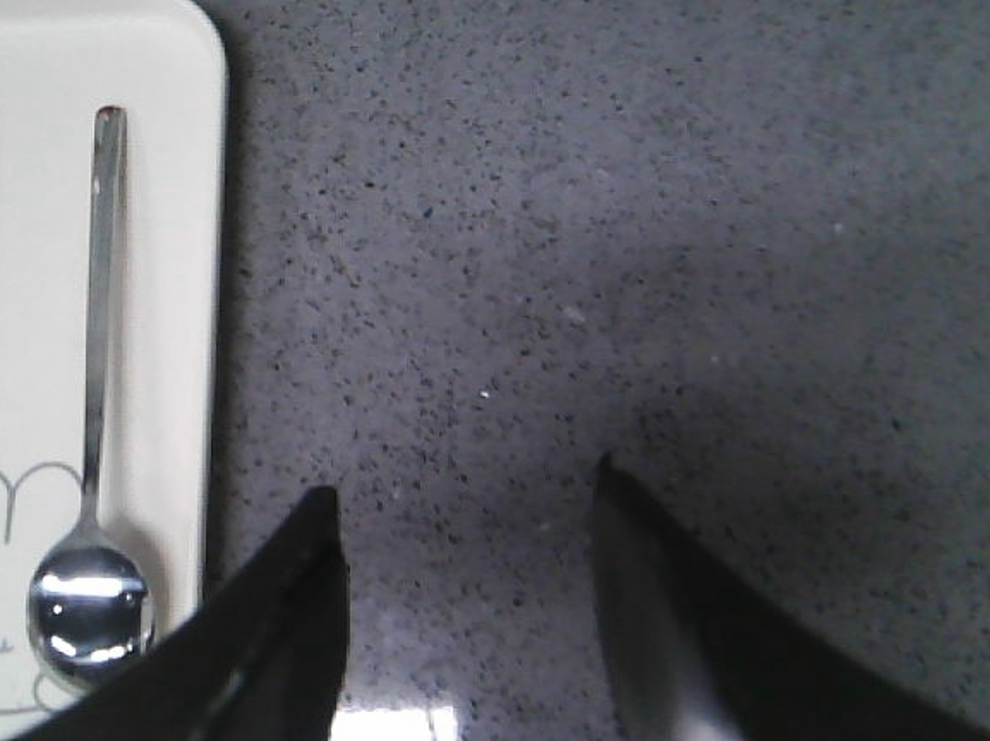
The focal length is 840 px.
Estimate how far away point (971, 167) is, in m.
0.27
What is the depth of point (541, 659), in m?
0.24
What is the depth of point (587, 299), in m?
0.27
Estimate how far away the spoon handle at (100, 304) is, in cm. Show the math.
Actual size ≈ 13.4 cm
Edge pixels: (87, 519), (112, 106)
Apparent size = √((112 − 87)² + (519 − 106)²) = 414 px
Distance = focal length × actual size ÷ apparent size = 840 × 13.4 ÷ 414 = 27.2 cm
